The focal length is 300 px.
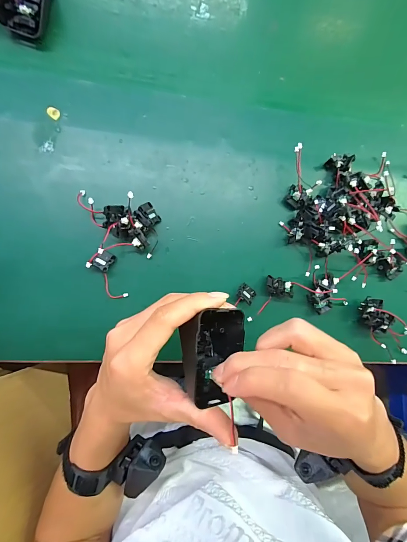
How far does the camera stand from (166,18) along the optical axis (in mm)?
348

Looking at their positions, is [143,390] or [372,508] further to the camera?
[372,508]

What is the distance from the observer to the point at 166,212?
0.335 m

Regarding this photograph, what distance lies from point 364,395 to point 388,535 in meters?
0.217

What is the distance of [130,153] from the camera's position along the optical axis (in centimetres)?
33.2

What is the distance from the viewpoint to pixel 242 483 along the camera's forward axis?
32.4 cm

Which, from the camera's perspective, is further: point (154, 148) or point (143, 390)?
point (154, 148)

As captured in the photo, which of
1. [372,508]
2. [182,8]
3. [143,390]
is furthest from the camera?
[182,8]

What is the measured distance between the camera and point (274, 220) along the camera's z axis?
13.70 inches

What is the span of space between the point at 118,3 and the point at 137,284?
308 mm

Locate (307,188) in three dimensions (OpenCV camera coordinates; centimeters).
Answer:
(12.2, -9.6, 34.1)

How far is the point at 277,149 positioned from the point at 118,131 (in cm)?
18.1

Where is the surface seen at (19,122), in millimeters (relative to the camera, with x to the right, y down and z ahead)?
(-186, -151, 323)

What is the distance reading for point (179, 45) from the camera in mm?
349

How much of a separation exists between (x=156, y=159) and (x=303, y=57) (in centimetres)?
22.5

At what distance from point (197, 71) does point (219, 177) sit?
12.2cm

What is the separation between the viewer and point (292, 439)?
0.624ft

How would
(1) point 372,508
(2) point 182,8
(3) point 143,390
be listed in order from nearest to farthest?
(3) point 143,390, (1) point 372,508, (2) point 182,8

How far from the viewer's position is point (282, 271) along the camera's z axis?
345 mm

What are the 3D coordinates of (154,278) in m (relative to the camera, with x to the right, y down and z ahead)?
(-0.053, 0.009, 0.336)

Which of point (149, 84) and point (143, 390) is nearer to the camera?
point (143, 390)

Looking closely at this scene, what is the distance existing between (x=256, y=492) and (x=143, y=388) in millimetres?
216

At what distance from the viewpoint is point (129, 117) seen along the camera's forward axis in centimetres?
33.6
